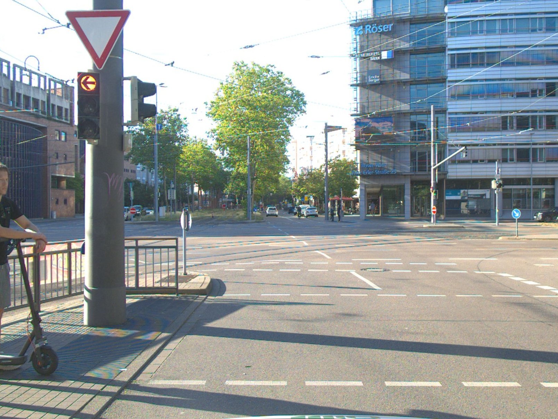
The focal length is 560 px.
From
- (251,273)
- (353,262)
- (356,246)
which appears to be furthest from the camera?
(356,246)

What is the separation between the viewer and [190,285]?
1044 cm

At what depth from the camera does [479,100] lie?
58.9 meters

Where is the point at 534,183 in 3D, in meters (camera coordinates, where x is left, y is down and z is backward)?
(-27.43, -2.61, -59.26)

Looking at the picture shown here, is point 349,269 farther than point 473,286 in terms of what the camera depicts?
Yes

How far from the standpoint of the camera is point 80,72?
23.3 ft

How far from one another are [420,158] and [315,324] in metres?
57.1

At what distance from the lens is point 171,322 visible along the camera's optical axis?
25.1 feet

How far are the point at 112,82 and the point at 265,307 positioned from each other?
12.6 ft

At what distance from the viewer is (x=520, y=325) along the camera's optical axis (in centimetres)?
742

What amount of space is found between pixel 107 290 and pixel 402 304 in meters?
4.57

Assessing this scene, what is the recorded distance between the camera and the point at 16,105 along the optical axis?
7757 centimetres

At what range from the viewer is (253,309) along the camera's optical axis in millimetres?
8664

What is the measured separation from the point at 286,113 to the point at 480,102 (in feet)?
71.5

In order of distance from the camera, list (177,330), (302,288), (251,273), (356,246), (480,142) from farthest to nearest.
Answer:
(480,142) → (356,246) → (251,273) → (302,288) → (177,330)

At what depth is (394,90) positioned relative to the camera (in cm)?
6284

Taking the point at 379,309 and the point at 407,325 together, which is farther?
the point at 379,309

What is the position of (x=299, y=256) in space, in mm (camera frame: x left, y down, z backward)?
(-642, 1420, -18010)

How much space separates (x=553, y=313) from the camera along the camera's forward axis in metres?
8.33

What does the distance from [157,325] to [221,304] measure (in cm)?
182

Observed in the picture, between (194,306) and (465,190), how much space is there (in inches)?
2246

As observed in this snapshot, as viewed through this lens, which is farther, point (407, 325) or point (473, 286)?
point (473, 286)

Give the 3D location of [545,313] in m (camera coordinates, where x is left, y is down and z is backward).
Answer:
(-4.02, 1.49, -8.33)
